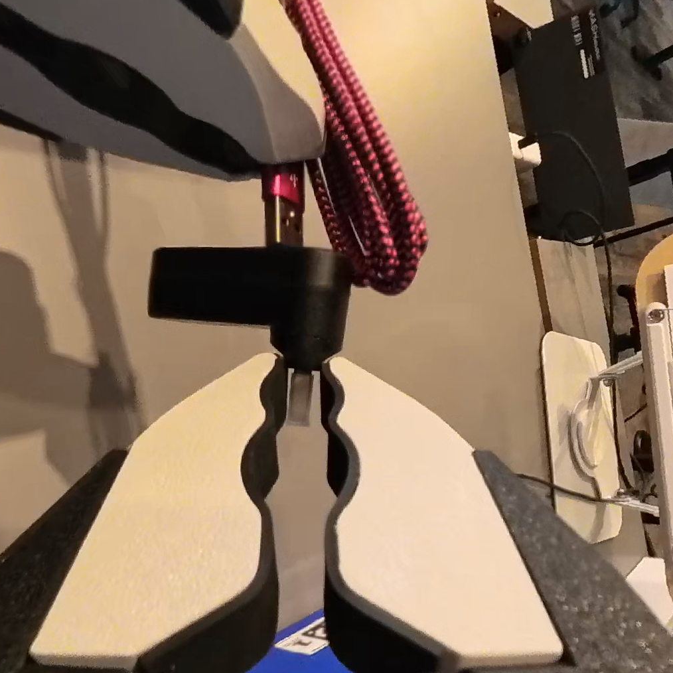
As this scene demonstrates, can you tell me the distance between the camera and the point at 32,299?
0.774ft

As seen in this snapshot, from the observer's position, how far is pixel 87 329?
249mm

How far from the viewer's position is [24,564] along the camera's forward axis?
0.069 m

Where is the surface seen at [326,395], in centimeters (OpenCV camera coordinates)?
(-0.3, 1.4, 11.5)

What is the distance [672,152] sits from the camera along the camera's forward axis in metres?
1.716

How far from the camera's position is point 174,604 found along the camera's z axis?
0.064m

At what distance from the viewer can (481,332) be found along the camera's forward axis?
1.625 feet

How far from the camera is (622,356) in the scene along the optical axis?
2.478 metres

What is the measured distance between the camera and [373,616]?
2.53 inches

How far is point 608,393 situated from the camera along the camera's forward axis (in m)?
0.653

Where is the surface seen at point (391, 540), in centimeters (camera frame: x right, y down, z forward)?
(0.8, 3.0, 7.5)
